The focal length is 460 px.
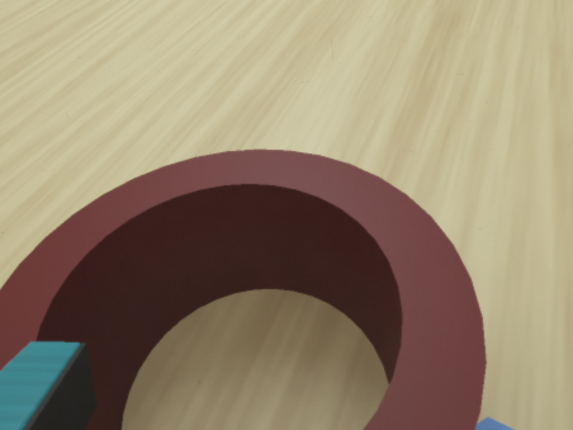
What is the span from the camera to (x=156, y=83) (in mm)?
268

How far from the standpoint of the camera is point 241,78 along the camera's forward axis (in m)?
0.260

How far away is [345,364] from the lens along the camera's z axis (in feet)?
0.443

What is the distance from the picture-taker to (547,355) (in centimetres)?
13.0

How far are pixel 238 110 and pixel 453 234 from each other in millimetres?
126

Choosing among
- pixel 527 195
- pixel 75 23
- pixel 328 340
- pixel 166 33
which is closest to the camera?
pixel 328 340

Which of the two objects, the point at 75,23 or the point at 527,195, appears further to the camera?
the point at 75,23

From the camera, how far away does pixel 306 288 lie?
0.496 ft

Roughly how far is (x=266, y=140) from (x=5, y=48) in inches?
9.33

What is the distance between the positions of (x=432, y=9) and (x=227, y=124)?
161 mm

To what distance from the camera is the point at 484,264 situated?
154 millimetres

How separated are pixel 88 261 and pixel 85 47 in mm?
253

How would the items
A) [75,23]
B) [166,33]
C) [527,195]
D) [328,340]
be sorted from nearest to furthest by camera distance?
1. [328,340]
2. [527,195]
3. [166,33]
4. [75,23]

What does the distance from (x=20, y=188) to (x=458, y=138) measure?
198mm

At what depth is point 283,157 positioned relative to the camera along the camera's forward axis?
129mm

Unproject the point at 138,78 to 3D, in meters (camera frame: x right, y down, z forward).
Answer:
(-0.088, -0.081, 0.275)

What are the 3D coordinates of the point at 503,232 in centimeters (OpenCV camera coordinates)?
(7.6, 0.6, 16.2)

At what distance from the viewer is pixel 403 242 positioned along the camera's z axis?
0.337ft

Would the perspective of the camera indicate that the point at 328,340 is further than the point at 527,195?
No

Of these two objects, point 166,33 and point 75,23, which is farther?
point 75,23

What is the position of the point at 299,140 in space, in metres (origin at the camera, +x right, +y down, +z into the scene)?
(0.006, -0.034, 0.213)

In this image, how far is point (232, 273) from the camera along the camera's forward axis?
0.150 metres

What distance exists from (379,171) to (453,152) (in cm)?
3.3
